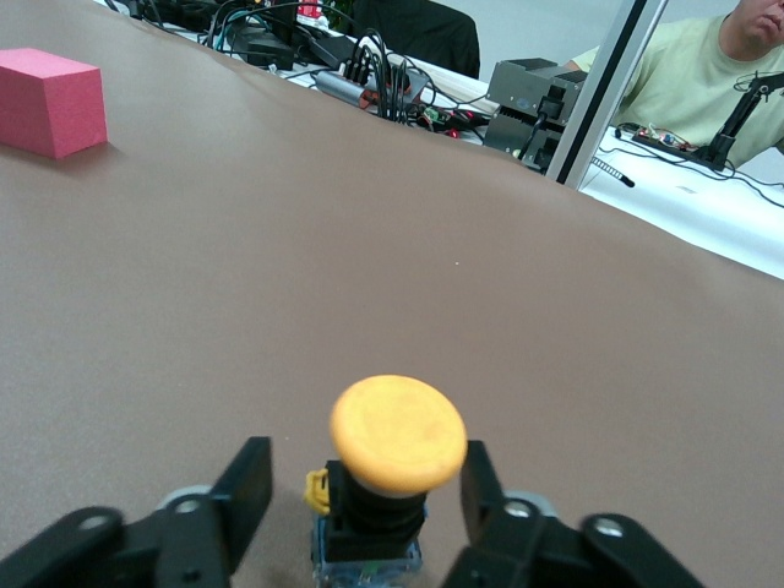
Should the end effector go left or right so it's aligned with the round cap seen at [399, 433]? Right.
